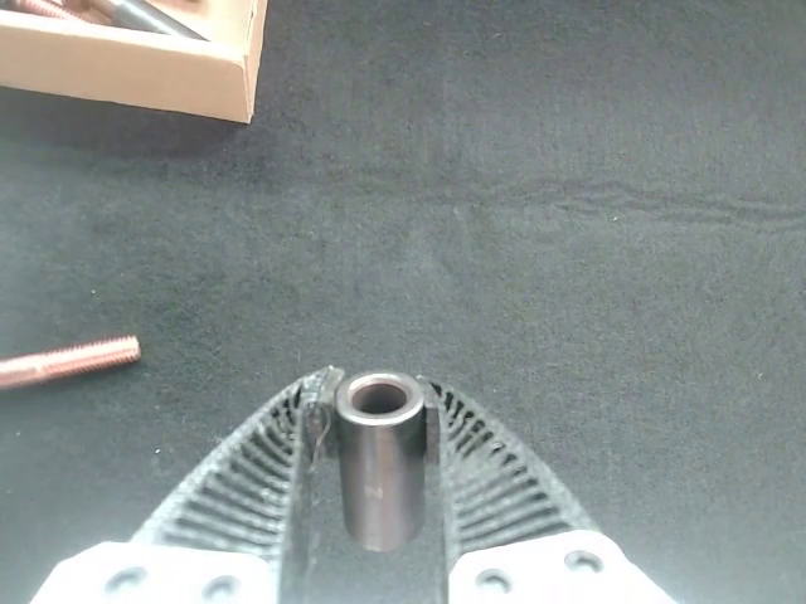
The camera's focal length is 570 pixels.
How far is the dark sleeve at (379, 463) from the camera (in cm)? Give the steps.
Actual span ≈ 4.0 cm
Endpoints: (379, 373), (379, 551)
Span in pixels = 551 - 373 = 178 px
Distance = focal length * actual span / span in pixels = 570 * 4.0 / 178 = 12.8 cm
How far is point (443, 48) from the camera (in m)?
0.276
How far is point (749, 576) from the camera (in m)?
0.239
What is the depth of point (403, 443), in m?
0.116
